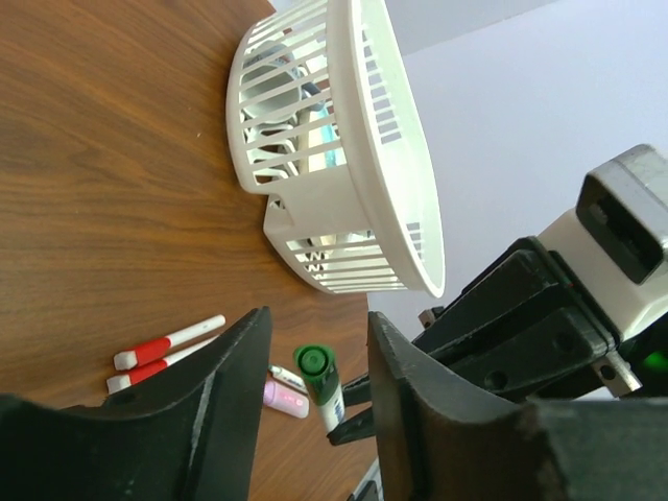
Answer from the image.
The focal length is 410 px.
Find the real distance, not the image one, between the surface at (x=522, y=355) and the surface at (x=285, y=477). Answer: 327 mm
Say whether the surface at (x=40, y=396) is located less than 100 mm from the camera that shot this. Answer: no
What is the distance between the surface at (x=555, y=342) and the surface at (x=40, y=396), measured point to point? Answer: 254 mm
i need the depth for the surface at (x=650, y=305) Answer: 164 mm
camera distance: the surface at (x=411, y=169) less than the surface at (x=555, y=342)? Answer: no
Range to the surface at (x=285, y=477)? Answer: 410 mm
